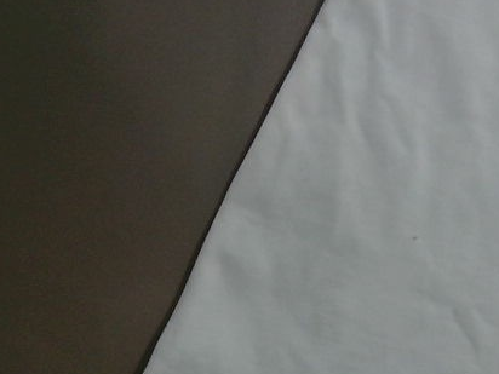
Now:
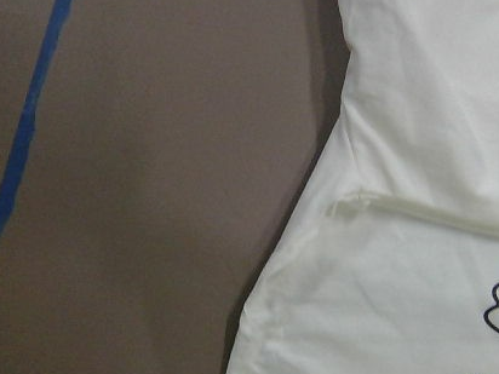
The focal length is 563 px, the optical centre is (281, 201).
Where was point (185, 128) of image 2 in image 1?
out of view
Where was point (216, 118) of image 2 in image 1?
out of view
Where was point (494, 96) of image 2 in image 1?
out of view
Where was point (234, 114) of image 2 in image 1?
out of view
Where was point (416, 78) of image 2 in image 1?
out of view
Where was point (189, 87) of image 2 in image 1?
out of view
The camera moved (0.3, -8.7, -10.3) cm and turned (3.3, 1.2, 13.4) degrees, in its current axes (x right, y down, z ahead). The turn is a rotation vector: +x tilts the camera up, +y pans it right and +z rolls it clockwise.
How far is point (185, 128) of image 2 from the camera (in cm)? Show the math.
Same point in image 1: out of view, so can't triangulate
Depth ≈ 33.3 cm
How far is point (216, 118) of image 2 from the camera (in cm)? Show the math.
Same point in image 1: out of view, so can't triangulate
Depth ≈ 33.6 cm
